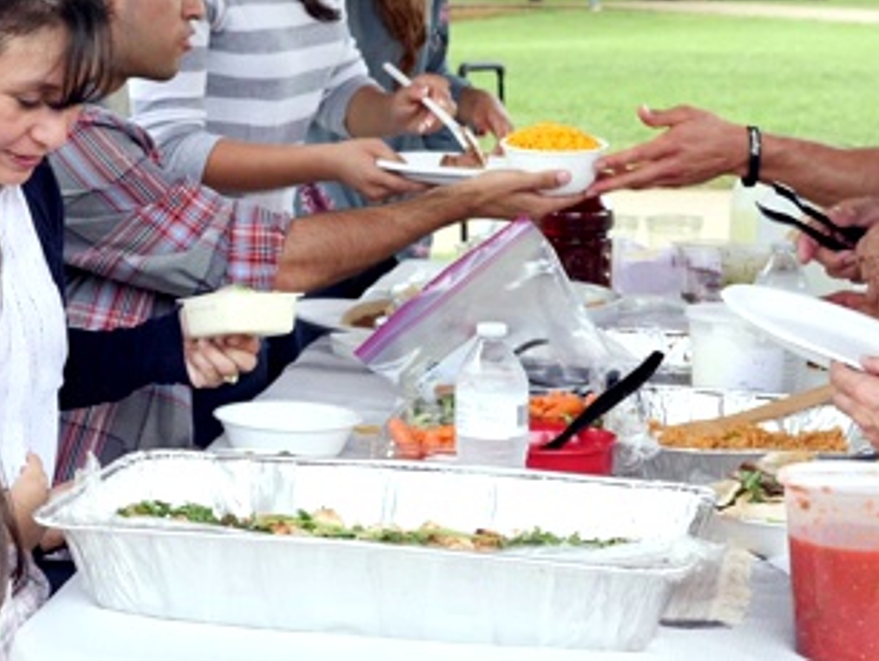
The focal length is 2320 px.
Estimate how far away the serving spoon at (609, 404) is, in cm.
310.4
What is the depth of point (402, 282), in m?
5.104
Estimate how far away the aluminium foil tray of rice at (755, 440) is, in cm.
338.3
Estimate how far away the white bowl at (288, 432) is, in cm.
316.6
